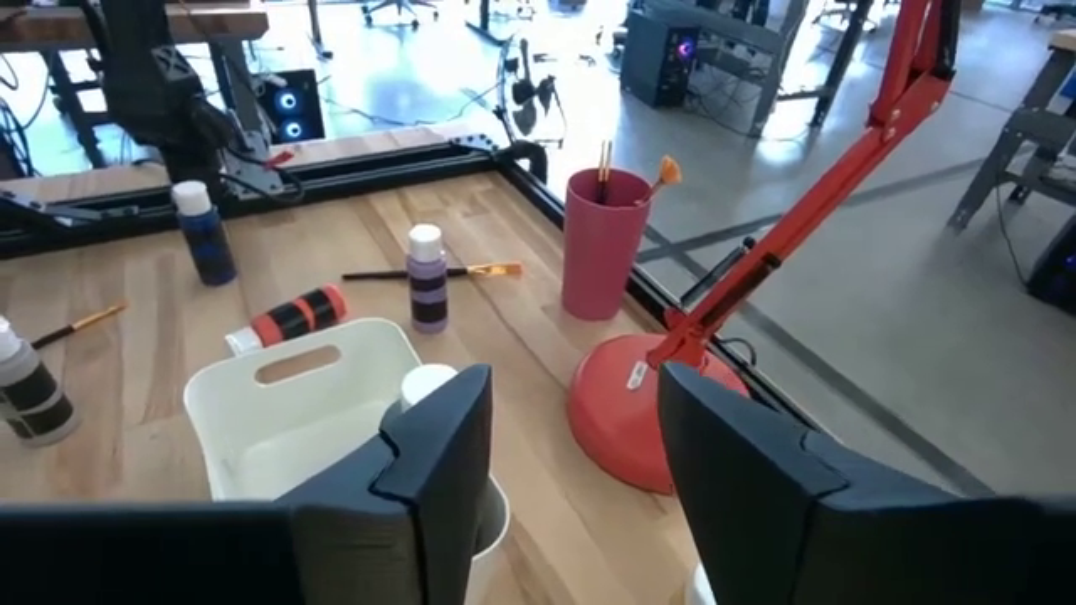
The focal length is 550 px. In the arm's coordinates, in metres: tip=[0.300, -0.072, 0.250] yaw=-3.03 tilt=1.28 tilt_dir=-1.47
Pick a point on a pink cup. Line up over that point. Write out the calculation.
Pink cup: pixel (602, 226)
Where the gripper would land: below the image
Offset right in the image ≈ 0.050 m
Offset up in the image ≈ 0.335 m
Image right, in the arm's axes = (cos(yaw), sin(yaw)) = (cos(-3.03), sin(-3.03)) = (-0.994, -0.111)
Image up, in the arm's axes = (-sin(yaw), cos(yaw)) = (0.111, -0.994)
Move = offset right × image right + offset up × image up = 0.050 × (-0.994, -0.111) + 0.335 × (0.111, -0.994) = (-0.013, -0.339) m
Target = tip + move = (0.300, -0.072) + (-0.013, -0.339) = (0.287, -0.411) m
Length of the move = √((-0.013)² + (-0.339)²) = 0.339 m
Lined up to begin with (within 0.02 m)? 0.339 ≥ 0.02, so no
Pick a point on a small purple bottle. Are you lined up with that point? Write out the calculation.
Small purple bottle: pixel (427, 266)
Where the gripper would land: below the image
Offset right in the image ≈ -0.098 m
Offset up in the image ≈ 0.306 m
Image right, in the arm's axes = (cos(yaw), sin(yaw)) = (cos(-3.03), sin(-3.03)) = (-0.994, -0.111)
Image up, in the arm's axes = (-sin(yaw), cos(yaw)) = (0.111, -0.994)
Move = offset right × image right + offset up × image up = -0.098 × (-0.994, -0.111) + 0.306 × (0.111, -0.994) = (0.131, -0.293) m
Target = tip + move = (0.300, -0.072) + (0.131, -0.293) = (0.431, -0.365) m
Length of the move = √(0.131² + (-0.293)²) = 0.321 m
Lined up (within 0.02 m)? 0.321 ≥ 0.02, so no
